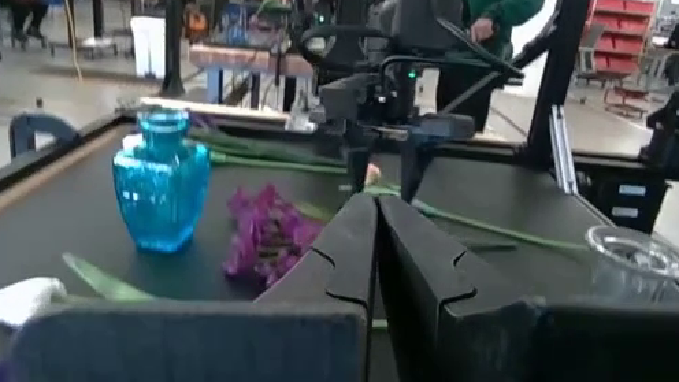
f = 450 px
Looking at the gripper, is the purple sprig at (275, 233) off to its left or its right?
Left.
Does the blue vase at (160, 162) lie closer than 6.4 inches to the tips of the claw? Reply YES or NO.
NO.
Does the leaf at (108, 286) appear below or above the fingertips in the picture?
Below.
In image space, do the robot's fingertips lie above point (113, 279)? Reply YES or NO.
YES.
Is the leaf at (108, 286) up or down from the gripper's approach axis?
Down.
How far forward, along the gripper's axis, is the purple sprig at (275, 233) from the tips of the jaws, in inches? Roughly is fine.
11 inches.
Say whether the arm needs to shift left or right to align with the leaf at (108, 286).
Left.
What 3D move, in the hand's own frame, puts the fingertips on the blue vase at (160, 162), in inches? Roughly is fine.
7 inches to the left, then 4 inches down, then 10 inches forward.
